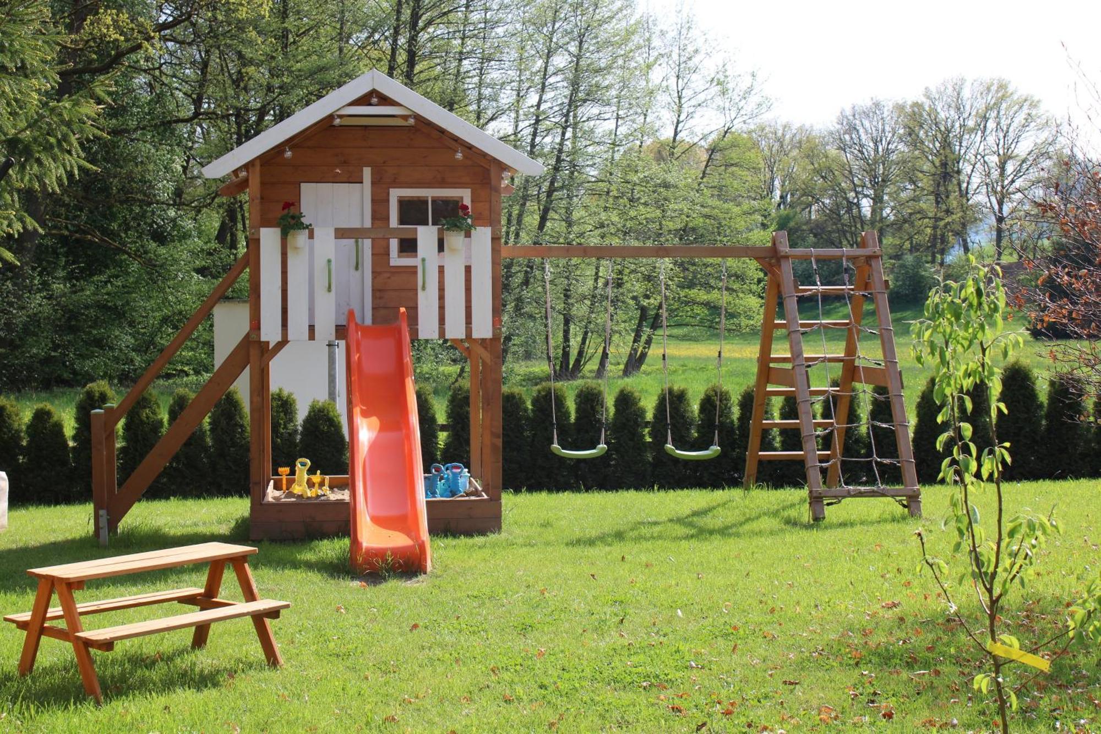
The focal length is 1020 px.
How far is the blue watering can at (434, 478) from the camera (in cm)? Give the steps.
Opposite edges: (434, 463), (436, 498)
Actual size ≈ 36.9 cm
Apparent size = √((436 - 434)² + (498 - 463)²) = 35 px
Depth = focal length · actual size / apparent size = 1020 · 36.9 / 35 = 1075.4 cm
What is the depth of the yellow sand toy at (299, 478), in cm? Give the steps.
Opposite edges: (307, 458), (298, 495)
Actual size ≈ 39.2 cm
Apparent size = √((307 - 298)² + (495 - 458)²) = 38 px
Depth = focal length · actual size / apparent size = 1020 · 39.2 / 38 = 1052.2 cm
